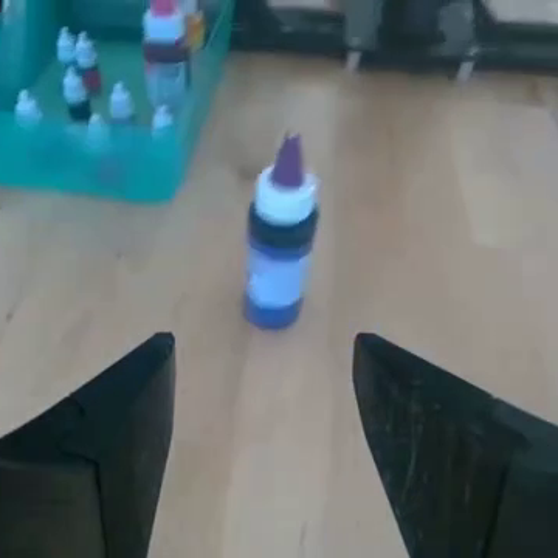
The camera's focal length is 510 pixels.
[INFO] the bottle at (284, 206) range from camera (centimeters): 23.6
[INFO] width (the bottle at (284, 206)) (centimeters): 3.3
